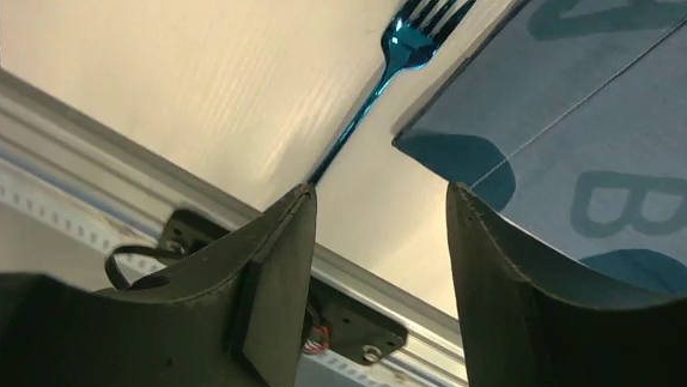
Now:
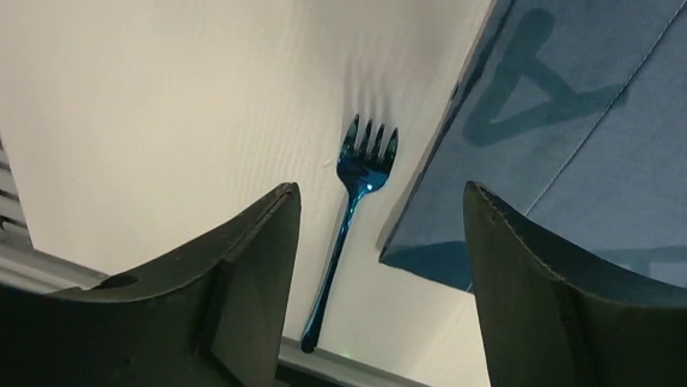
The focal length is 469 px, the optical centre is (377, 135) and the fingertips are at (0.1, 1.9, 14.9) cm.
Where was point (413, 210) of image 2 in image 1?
[448, 95]
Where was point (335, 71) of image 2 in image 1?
out of view
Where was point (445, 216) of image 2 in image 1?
[480, 107]
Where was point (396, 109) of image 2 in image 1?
out of view
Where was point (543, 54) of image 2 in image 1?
out of view
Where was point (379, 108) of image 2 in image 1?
out of view
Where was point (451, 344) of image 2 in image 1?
[423, 249]
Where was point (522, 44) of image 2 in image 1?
out of view
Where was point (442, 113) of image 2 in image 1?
out of view
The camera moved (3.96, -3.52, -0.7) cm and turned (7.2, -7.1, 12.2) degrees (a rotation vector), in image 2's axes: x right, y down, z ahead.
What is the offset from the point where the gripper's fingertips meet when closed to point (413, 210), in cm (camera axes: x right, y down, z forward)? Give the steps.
Match in image 1: (448, 95)
Lens distortion: small
With the camera's turn undone = (448, 95) rotated by (-7.2, 7.1, -12.2) degrees = (504, 133)
Shift in x = 504 - 413 = 91 px
Pixels from centre = 504 - 377 = 127 px
Depth = (focal length · move right - pixels from centre · move ahead) / shift = (469 · 3.96 - 127 · (-0.7)) / 91 = (1857.24 - (-88.9)) / 91 = 1946.14 / 91 = 21.4 cm
Right of the camera = (x - centre x) · depth / focal length = (413 - 377) · 21.4 / 469 = 1.6 cm
Down from the camera = (y - centre y) · depth / focal length = (210 - 135) · 21.4 / 469 = 3.4 cm
From the fingertips = (right, down, depth) - fingertips = (1.6, 3.4, 21.4) - (0.1, 1.9, 14.9) = (1.5, 1.5, 6.5) cm
Between the fingers? no
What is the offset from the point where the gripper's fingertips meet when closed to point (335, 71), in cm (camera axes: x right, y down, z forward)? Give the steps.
Match in image 1: out of view, so can't triangulate
Estimated depth ≈ 18.6 cm
Right of the camera = (x - centre x) · depth / focal length = (335 - 377) · 18.6 / 469 = -1.7 cm
Down from the camera = (y - centre y) · depth / focal length = (71 - 135) · 18.6 / 469 = -2.5 cm
From the fingertips = (right, down, depth) - fingertips = (-1.7, -2.5, 18.6) - (0.1, 1.9, 14.9) = (-1.8, -4.4, 3.7) cm
Between the fingers? no
